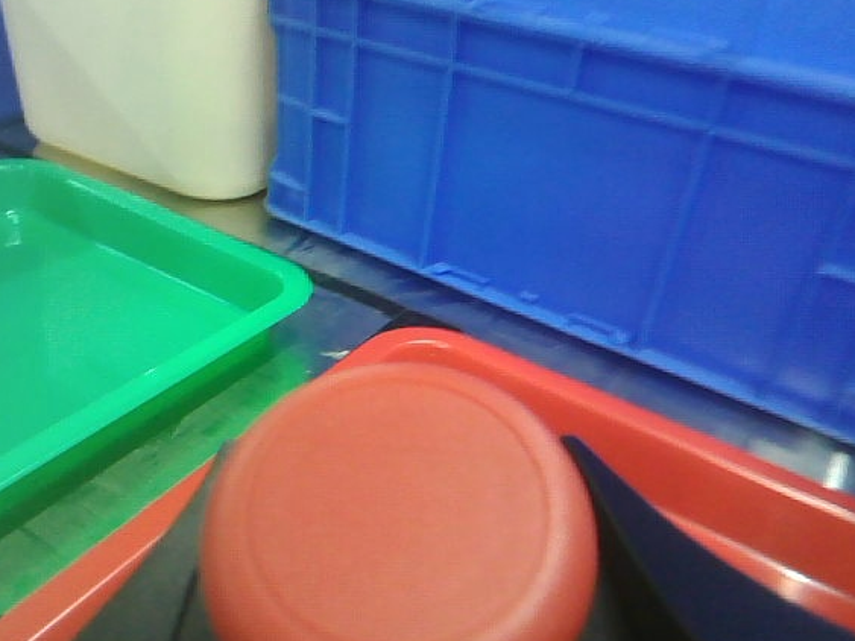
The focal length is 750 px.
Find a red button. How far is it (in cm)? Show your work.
Position in the image: (401, 530)
Edge pixels: (207, 522), (593, 522)
Apparent size = 593 - 207 = 386 px
True size: about 4.0 cm
Distance from the camera = focal length * true size / apparent size = 750 * 4.0 / 386 = 7.8 cm
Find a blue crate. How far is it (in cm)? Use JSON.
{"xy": [634, 157], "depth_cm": 37.1}
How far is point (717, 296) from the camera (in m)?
0.374
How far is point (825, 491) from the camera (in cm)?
28.9
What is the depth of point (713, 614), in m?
0.069
